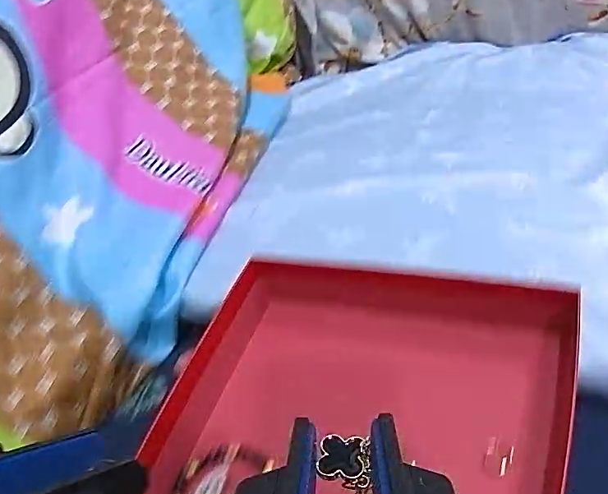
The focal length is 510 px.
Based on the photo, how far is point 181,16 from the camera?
25.71 inches

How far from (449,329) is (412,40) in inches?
34.63

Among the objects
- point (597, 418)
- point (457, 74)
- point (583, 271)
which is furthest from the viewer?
point (457, 74)

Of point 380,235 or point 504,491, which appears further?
point 380,235

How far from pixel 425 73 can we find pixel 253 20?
0.323 m

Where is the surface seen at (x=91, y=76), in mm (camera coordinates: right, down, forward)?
(-256, -210, 554)

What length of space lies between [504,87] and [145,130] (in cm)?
57.6

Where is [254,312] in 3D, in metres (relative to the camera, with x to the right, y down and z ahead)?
(-0.039, 0.051, 0.396)

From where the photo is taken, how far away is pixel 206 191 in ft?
1.803

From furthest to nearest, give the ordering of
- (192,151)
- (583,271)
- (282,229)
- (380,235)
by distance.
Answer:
1. (192,151)
2. (282,229)
3. (380,235)
4. (583,271)

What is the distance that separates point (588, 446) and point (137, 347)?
0.375 m

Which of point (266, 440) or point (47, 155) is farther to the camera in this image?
point (47, 155)

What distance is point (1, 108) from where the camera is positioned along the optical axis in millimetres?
442

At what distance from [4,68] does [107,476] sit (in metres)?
0.467

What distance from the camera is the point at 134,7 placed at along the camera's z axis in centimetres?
62.0

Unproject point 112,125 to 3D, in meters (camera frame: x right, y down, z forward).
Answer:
(-0.224, -0.146, 0.557)

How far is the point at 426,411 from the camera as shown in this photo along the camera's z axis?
0.307 meters

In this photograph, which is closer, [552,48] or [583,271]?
[583,271]

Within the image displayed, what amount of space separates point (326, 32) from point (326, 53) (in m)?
0.056

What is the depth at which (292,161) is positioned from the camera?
0.650m

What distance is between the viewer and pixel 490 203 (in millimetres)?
486

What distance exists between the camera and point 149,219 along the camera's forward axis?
49.9 cm

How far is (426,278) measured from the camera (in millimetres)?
334
